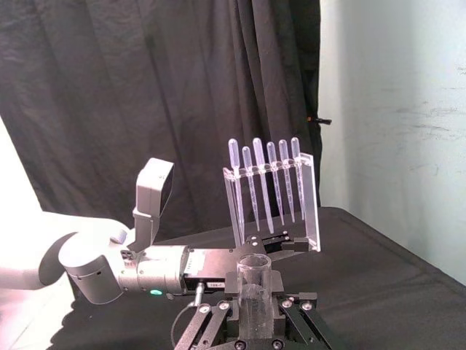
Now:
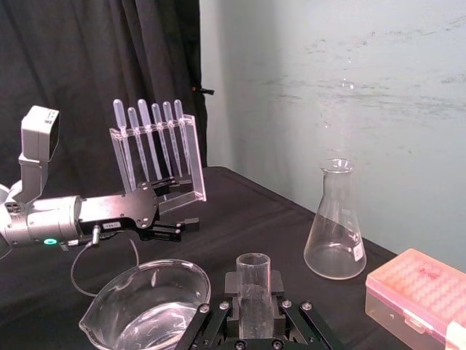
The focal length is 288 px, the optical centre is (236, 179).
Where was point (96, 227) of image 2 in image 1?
[200, 285]
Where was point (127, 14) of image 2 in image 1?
[248, 50]
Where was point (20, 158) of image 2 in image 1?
[134, 212]
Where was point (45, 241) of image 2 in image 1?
[151, 291]
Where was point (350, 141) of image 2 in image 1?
out of view
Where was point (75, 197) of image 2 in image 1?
[183, 247]
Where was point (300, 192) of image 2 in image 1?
[439, 246]
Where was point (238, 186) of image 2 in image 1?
[360, 236]
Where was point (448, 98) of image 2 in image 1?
out of view
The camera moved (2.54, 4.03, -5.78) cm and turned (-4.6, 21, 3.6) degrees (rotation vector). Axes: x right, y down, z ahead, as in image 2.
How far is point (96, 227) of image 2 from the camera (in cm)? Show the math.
In image 1: (200, 285)
Lens distortion: small
Corrected for the turn = (200, 285) rotated by (4.6, -21, -3.6) degrees = (92, 276)
Disparity in y = 276 - 227 = 49 px
Pixels from centre = 276 - 179 = 97 px
Depth = (focal length × move down - pixels from centre × move ahead) / disparity = (288 × 4.03 - 97 × (-5.78)) / 49 = (1160.64 - (-560.66)) / 49 = 1721.3 / 49 = 35.1 cm
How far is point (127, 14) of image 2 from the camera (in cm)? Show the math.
In image 1: (248, 50)
Lens distortion: small
Corrected for the turn = (248, 50) rotated by (4.6, -21, -3.6) degrees = (127, 15)
Disparity in y = 15 - 14 = 1 px, too small to triangulate
Depth ≈ 86.6 cm
